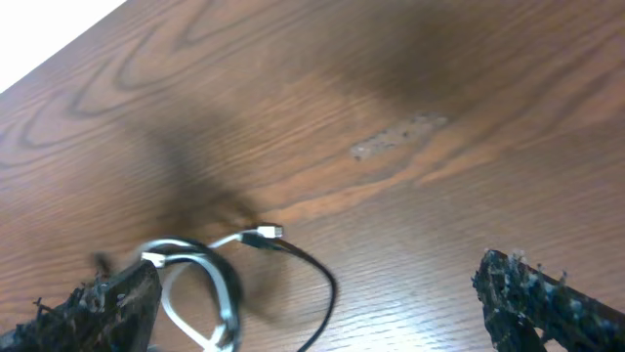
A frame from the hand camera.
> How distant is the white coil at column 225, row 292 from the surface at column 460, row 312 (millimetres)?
209
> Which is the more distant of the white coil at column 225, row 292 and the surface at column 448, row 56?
white coil at column 225, row 292
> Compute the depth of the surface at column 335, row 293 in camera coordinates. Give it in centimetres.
27.6
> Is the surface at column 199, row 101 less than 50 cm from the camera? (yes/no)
yes
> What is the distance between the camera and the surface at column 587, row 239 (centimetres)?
21.6
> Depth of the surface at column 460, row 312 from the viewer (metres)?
0.239
